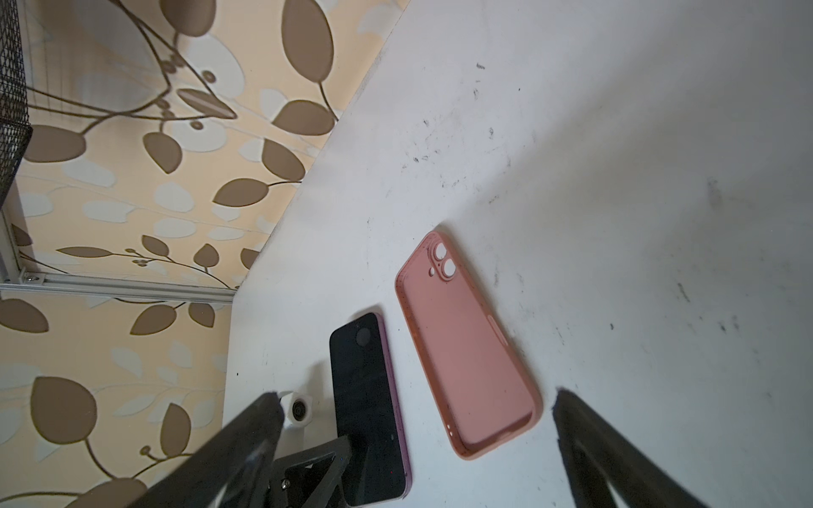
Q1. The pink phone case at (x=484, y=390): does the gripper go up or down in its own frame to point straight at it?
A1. To aim directly at the pink phone case at (x=484, y=390), the end effector must shift, in its own frame, down.

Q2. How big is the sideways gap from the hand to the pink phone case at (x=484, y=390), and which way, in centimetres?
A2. For the pink phone case at (x=484, y=390): 4.7 cm right.

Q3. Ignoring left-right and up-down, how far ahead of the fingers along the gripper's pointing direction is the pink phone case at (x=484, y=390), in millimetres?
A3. 71 mm.

